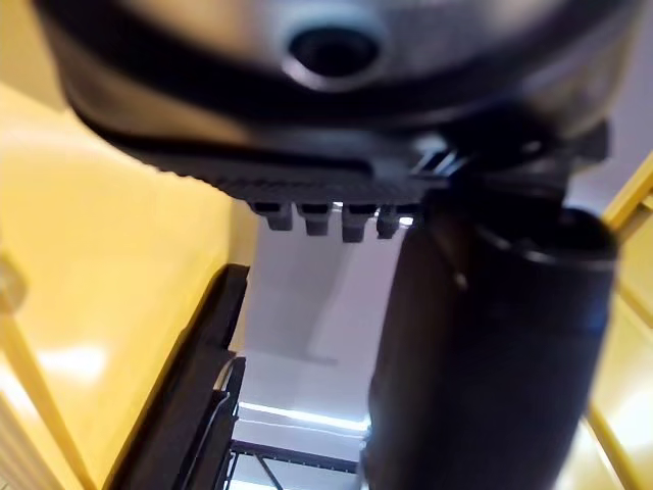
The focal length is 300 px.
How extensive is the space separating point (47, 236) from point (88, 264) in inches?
1.35

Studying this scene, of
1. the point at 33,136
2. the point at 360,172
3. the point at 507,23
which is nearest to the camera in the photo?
the point at 507,23

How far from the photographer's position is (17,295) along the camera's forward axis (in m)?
0.123

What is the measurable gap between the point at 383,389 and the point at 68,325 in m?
0.173

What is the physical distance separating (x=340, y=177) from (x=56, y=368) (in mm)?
182

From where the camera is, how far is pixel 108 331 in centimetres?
19.2

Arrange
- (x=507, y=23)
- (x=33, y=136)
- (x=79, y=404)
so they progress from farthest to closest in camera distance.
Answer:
(x=79, y=404) → (x=33, y=136) → (x=507, y=23)

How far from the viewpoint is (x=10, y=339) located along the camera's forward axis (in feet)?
0.391

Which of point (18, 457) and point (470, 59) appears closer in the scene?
point (470, 59)

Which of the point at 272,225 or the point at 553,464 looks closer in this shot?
the point at 553,464

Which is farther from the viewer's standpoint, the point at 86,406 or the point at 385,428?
the point at 86,406

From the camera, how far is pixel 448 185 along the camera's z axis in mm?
61

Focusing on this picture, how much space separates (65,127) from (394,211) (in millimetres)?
139

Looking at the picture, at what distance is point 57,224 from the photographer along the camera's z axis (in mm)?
137

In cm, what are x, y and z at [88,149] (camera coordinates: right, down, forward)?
(-11.7, -5.1, 14.0)

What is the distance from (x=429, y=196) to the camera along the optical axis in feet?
0.200

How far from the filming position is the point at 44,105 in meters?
0.111

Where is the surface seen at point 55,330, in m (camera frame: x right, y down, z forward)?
(-0.140, 0.034, 0.148)

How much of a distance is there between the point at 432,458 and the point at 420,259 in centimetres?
3.7

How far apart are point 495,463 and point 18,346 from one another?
0.176 meters

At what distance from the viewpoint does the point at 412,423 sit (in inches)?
2.36

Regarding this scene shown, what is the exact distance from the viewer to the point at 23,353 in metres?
0.127

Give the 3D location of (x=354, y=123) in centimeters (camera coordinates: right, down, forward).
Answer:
(0.2, -2.3, 5.1)
